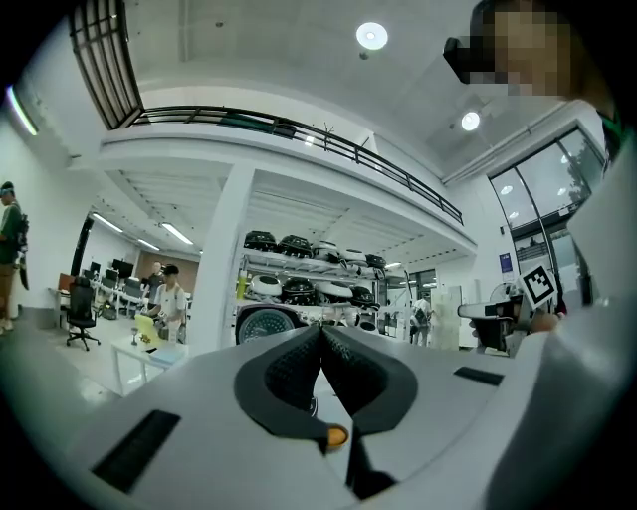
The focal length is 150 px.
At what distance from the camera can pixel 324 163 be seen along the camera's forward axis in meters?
1.56

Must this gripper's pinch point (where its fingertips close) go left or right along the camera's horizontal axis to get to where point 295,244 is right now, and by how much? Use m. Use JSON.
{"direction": "left", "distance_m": 0.217}

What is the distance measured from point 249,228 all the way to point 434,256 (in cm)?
562.2

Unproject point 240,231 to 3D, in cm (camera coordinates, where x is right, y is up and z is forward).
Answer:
(-69.5, 21.1, 124.6)

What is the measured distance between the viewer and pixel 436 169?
367.8 centimetres

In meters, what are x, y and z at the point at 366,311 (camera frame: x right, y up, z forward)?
(0.498, -0.580, 1.463)

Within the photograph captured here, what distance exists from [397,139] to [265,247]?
424.1cm

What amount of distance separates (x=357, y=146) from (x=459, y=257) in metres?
4.31

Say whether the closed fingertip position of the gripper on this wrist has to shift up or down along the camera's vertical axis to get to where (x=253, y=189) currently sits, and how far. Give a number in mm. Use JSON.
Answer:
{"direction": "up", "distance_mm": 774}

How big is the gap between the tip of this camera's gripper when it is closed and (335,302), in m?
1.35

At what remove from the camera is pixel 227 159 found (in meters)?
1.22

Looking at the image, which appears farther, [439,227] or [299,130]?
[439,227]

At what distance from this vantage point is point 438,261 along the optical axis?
422.7 centimetres

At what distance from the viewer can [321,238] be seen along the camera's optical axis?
3.46 meters

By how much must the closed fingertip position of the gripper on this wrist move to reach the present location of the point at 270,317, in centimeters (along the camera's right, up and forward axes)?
(-21.0, -20.7, 47.9)

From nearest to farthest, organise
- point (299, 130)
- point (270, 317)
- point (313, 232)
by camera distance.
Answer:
point (270, 317), point (299, 130), point (313, 232)

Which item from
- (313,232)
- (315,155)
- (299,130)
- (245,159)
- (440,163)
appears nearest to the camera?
(245,159)

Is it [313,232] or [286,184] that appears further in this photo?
[313,232]

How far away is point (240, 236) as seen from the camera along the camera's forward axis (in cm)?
122.5

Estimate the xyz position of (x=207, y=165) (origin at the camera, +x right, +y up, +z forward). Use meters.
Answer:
(-1.151, 0.929, 1.220)

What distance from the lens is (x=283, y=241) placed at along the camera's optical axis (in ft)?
4.53

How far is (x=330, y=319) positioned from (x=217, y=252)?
113.0 centimetres

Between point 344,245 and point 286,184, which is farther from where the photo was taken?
point 344,245

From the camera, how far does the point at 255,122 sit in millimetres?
1703

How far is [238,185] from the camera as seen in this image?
120.1cm

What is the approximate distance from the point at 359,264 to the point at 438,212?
209.3cm

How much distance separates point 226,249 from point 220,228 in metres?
0.18
